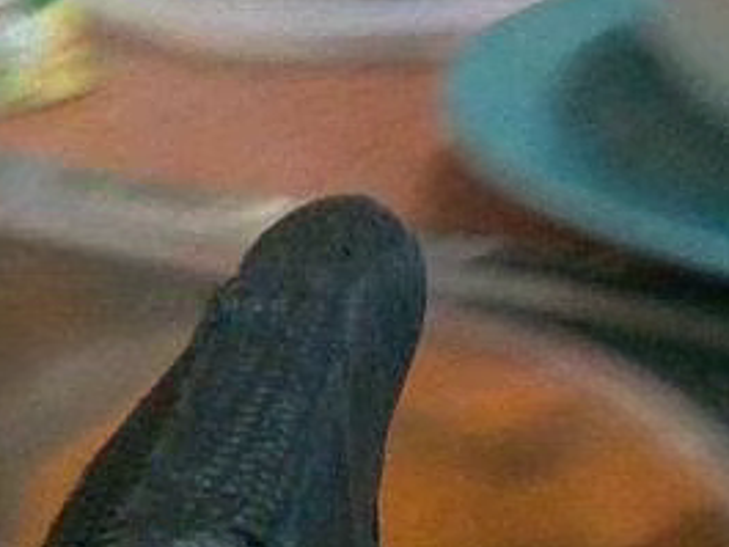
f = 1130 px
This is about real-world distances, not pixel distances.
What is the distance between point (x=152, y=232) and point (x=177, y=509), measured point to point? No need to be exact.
26cm
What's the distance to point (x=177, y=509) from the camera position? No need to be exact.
6cm
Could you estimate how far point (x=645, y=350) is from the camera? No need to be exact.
22cm
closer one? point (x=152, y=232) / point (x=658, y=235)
point (x=658, y=235)
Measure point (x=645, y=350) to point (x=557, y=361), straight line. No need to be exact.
2cm
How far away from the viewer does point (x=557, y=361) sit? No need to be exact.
23cm
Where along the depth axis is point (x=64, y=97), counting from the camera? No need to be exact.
43cm
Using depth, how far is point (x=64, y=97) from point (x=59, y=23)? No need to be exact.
3cm
